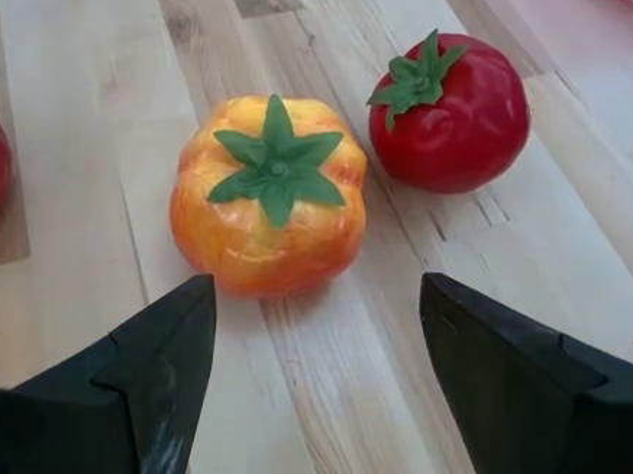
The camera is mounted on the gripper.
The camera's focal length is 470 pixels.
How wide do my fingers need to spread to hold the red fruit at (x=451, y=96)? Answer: Around 6.5 centimeters.
